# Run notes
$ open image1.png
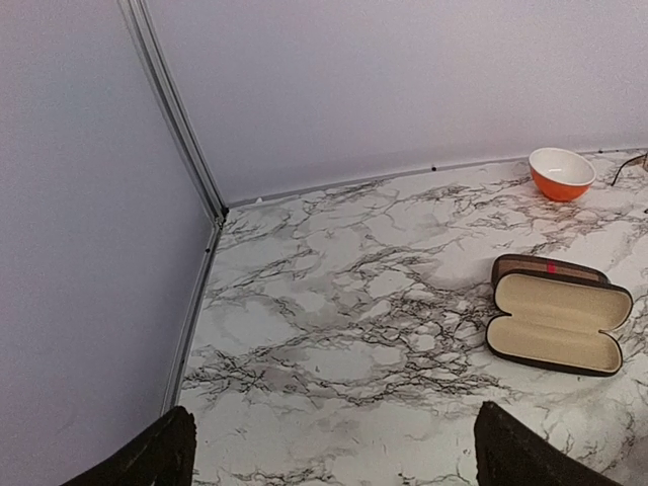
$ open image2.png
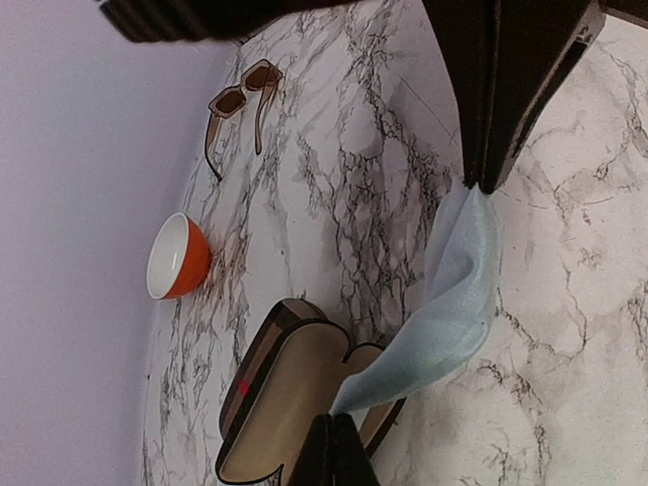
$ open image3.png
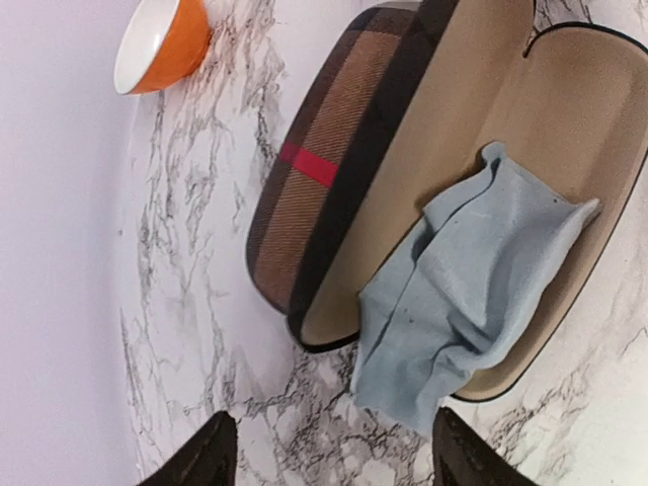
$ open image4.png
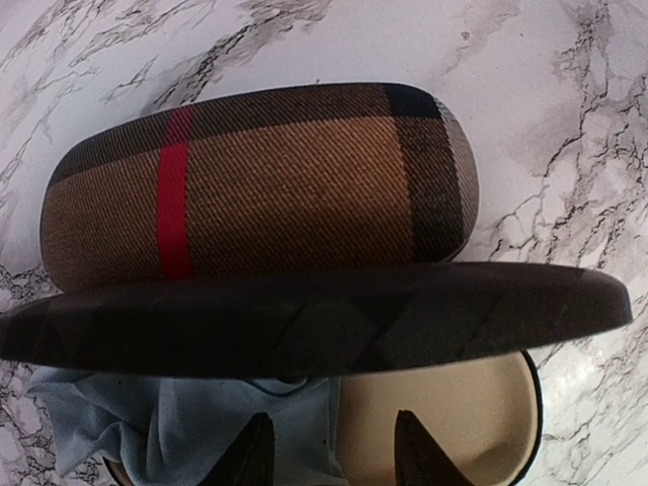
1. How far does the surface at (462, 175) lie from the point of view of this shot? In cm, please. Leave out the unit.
9.2
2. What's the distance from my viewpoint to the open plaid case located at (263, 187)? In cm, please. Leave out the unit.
8.7
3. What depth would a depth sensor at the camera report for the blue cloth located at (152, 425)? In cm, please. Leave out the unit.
10.0
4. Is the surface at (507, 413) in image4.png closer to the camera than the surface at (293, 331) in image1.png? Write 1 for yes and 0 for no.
1
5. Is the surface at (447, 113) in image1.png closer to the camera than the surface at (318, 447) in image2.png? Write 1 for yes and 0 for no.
0
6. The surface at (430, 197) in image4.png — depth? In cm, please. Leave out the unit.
8.8
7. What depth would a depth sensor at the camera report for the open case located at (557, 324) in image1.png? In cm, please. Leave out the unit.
31.3
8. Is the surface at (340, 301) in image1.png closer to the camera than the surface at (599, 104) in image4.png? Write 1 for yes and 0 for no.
0
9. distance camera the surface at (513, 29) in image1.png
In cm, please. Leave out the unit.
44.6
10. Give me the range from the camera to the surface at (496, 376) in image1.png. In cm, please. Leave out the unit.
30.8
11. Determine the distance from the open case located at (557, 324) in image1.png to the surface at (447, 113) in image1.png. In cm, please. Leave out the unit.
41.2
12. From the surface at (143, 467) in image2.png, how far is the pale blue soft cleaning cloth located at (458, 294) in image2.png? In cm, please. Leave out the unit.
58.2
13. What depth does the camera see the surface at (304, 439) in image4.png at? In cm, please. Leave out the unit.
10.2
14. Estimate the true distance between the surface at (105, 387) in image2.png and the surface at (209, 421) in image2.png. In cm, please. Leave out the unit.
24.3
